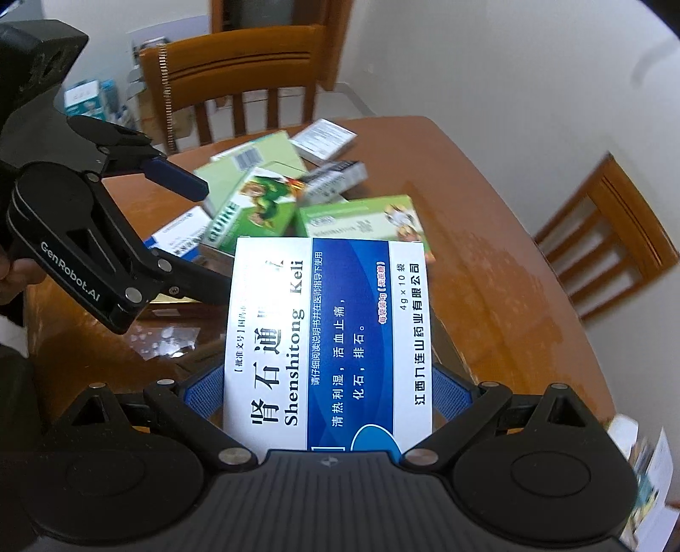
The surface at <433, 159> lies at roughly 54.3 cm from the camera.
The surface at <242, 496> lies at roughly 4.2 cm from the camera.
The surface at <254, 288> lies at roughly 14.0 cm from the camera.
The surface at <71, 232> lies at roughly 8.9 cm from the camera.
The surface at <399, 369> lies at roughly 13.0 cm from the camera.
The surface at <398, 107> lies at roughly 150.8 cm from the camera.
